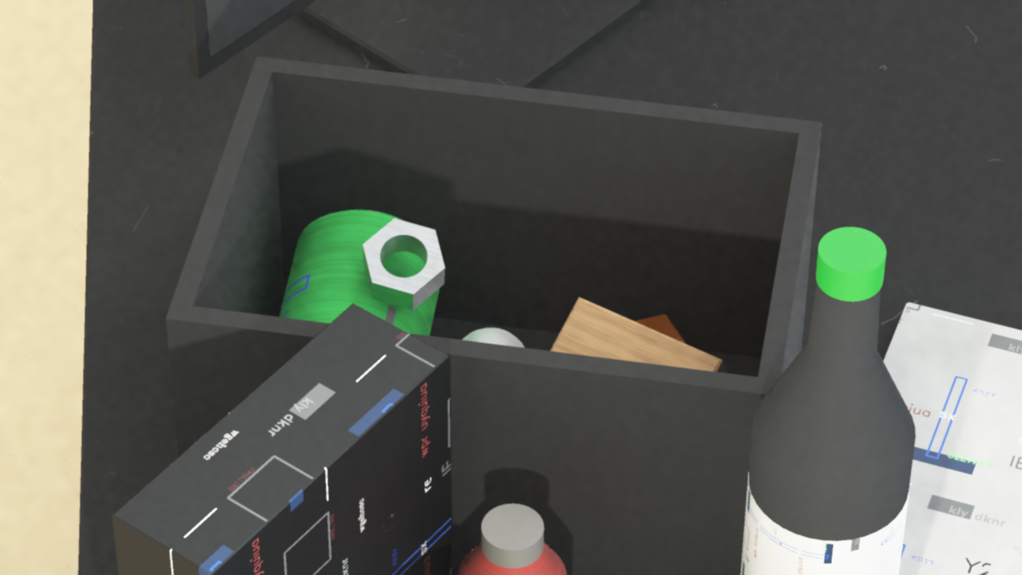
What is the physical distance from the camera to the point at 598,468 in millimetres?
1703

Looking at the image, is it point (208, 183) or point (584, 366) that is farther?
point (208, 183)

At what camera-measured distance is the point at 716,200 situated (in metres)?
1.824

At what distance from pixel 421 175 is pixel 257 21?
0.171m

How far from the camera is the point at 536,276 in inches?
74.24

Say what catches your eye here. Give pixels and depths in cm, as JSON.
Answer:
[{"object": "bottle", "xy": [832, 435], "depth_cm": 157.3}]

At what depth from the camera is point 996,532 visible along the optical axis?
1793 millimetres

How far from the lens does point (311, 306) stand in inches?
70.60

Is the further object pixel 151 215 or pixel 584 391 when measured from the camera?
pixel 151 215

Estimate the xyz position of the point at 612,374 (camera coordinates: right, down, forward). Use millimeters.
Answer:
(49, 42, 1656)

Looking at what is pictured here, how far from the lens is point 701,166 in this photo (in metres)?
1.809

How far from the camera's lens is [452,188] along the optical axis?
6.072 ft

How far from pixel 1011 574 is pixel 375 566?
342mm

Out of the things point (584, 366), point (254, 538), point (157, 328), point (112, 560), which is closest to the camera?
point (254, 538)

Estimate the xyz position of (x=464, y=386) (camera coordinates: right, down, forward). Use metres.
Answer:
(-0.023, 0.048, 1.679)

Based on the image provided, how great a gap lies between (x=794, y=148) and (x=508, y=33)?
34.1 cm

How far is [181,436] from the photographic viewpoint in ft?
5.708

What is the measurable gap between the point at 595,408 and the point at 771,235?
0.678 ft
